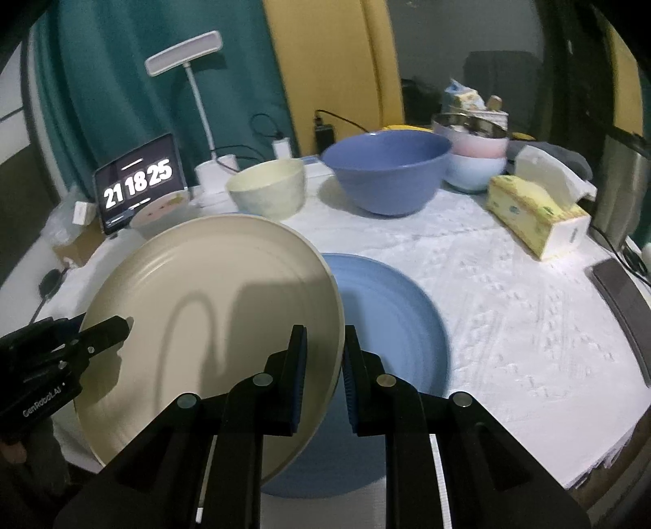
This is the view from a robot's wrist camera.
the point at (496, 163) to the white table near (508, 317) dist: 0.218 m
lens-to-white table near (508, 317) distance: 0.163 m
farther-by the point at (182, 114) vs the point at (496, 163): 0.172 m
